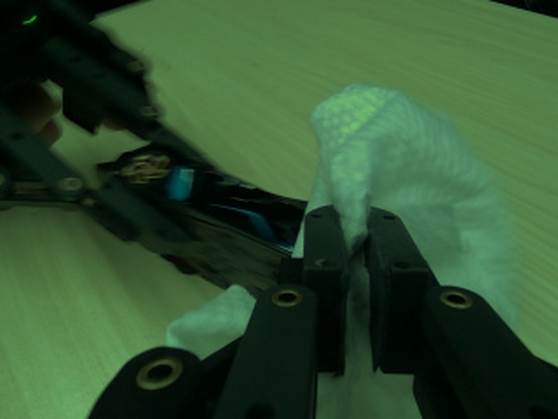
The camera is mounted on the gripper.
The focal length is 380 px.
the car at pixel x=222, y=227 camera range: 0.128 meters.
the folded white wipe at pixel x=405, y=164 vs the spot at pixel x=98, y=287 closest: The folded white wipe at pixel x=405, y=164.
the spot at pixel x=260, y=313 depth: 0.065 meters.
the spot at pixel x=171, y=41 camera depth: 0.395 meters.
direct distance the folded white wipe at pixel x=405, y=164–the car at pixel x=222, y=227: 0.063 meters.
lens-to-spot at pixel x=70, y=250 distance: 0.221 meters.
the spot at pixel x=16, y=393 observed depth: 0.171 meters.
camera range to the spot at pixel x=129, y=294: 0.197 meters.
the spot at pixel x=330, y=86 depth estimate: 0.304 meters.
